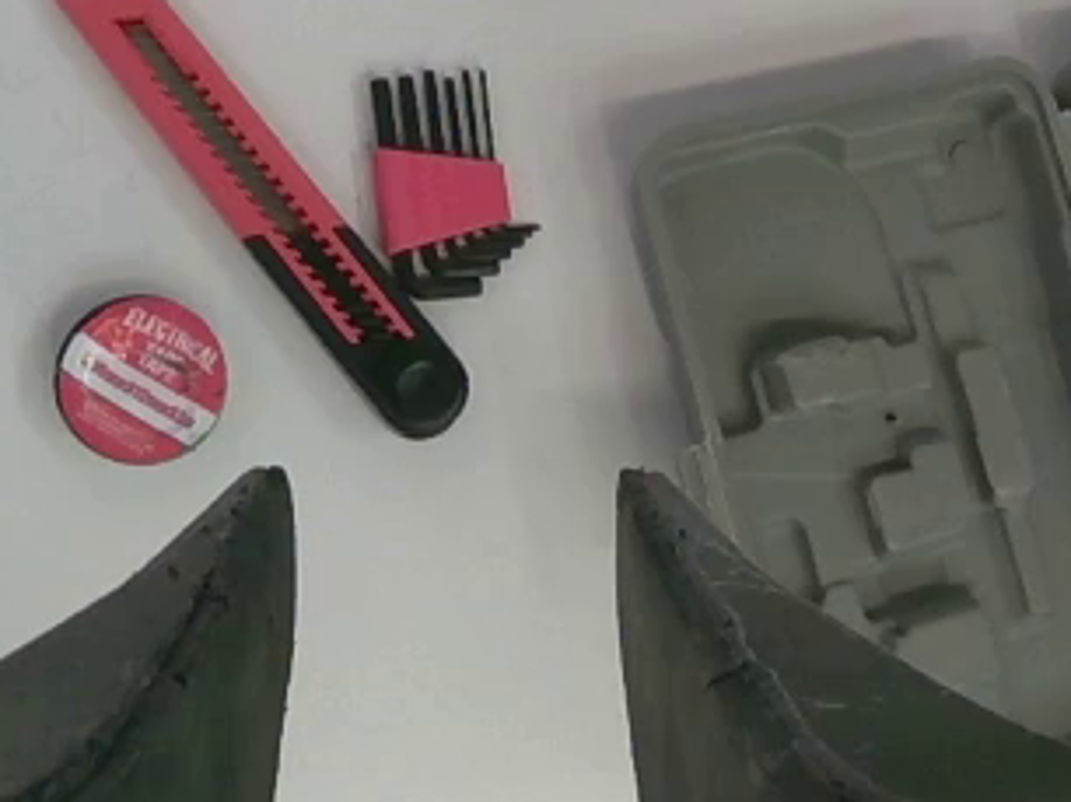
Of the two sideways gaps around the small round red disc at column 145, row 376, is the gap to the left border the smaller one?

yes

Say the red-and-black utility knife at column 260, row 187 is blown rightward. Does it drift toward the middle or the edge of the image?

the middle

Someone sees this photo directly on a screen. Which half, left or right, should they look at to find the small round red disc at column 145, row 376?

left

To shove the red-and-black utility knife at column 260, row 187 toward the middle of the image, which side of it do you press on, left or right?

left

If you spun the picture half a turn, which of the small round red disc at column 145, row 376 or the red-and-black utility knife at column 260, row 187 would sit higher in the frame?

the small round red disc

